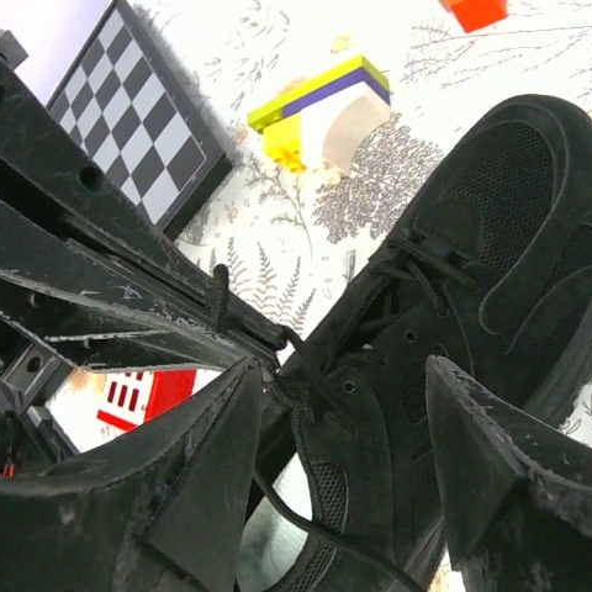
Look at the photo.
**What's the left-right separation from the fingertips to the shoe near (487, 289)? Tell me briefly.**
5.5 centimetres right or so.

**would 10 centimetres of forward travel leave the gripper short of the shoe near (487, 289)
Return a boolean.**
False

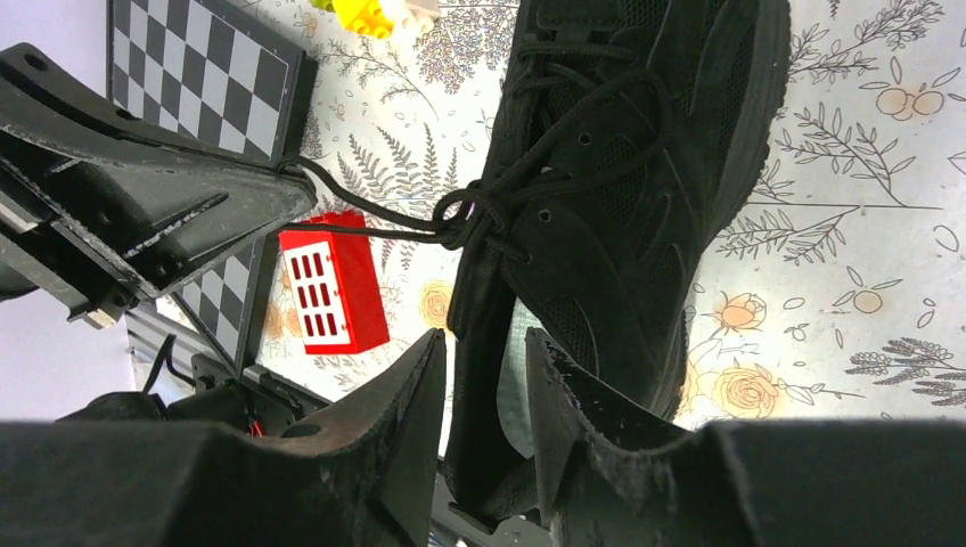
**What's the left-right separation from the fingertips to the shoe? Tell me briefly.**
5.4 centimetres right or so.

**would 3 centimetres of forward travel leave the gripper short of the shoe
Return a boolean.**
True

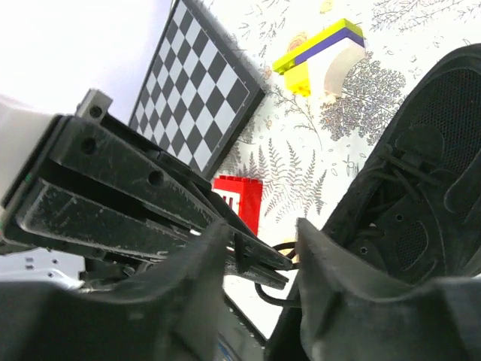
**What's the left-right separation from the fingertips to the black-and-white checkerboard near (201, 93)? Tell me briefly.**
9.4 centimetres left or so.

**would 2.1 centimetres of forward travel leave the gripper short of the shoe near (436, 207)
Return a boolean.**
True

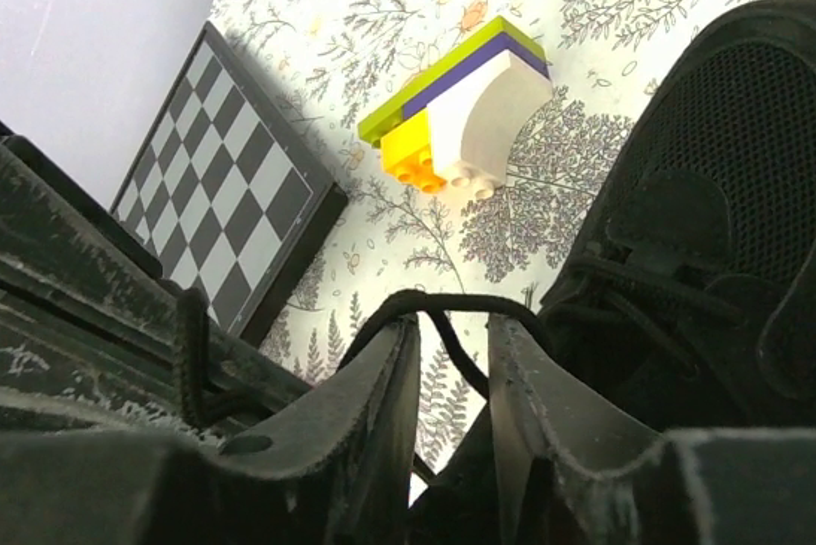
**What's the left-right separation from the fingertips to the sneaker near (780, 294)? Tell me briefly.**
7.0 centimetres right or so.

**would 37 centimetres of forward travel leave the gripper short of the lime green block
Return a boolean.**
False

